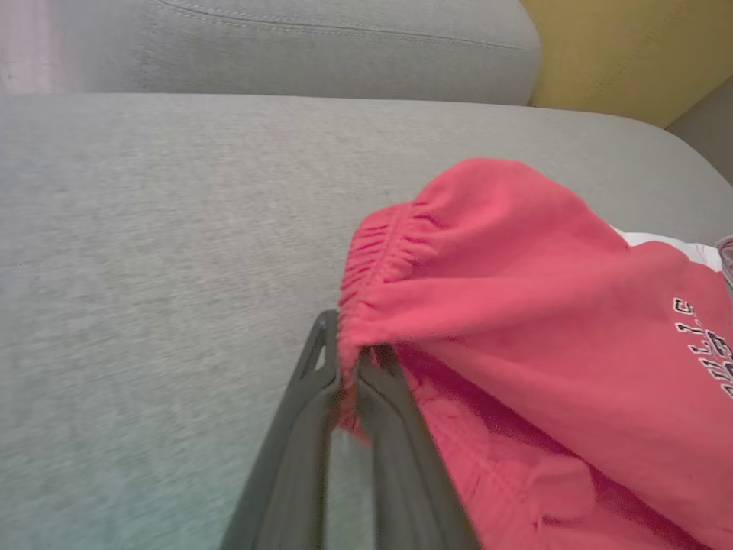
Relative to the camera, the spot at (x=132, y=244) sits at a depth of 0.133 m.
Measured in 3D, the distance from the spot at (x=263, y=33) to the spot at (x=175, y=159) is 0.227 m.
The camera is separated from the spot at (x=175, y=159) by 0.164 m.
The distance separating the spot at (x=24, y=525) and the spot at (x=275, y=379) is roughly 0.075 m.
